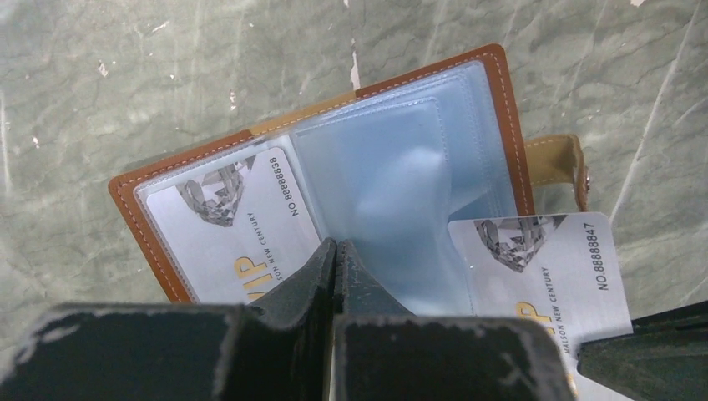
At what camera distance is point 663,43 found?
0.149 meters

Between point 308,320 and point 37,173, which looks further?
point 37,173

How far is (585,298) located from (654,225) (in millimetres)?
88

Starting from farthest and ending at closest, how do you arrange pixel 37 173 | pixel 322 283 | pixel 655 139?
1. pixel 655 139
2. pixel 37 173
3. pixel 322 283

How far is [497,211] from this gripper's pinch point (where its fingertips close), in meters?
0.068

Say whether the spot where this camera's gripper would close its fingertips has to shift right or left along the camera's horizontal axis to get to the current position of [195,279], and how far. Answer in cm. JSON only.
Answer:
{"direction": "left", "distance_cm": 5.9}

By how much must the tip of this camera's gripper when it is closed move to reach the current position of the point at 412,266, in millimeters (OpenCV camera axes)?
(31, 9, 1)

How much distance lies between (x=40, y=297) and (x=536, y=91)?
0.228 meters

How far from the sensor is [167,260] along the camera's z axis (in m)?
0.148

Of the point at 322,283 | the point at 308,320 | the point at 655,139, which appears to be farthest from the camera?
the point at 655,139

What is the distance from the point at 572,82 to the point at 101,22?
18.4cm

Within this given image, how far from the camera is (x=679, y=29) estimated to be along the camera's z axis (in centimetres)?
14.8

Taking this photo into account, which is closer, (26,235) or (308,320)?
(308,320)

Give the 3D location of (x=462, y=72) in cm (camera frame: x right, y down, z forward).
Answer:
(4.3, -5.1, 14.1)

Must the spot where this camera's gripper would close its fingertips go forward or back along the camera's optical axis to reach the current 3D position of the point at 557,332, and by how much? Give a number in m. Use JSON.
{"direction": "back", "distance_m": 0.018}

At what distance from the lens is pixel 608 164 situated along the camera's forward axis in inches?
6.35

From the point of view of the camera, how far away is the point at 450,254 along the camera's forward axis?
0.148 meters

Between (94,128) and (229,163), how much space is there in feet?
0.174

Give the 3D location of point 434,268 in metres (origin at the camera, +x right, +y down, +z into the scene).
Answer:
(0.034, 0.027, 0.150)

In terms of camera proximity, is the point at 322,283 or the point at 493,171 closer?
the point at 322,283

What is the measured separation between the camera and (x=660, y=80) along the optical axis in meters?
0.153

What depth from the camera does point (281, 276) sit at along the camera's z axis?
151 mm

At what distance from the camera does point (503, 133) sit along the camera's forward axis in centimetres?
14.7

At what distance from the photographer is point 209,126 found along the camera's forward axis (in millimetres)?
141

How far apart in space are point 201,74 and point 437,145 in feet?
0.309

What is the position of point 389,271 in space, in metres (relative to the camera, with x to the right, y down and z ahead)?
(0.015, 0.029, 0.151)

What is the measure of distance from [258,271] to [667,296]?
0.206 metres
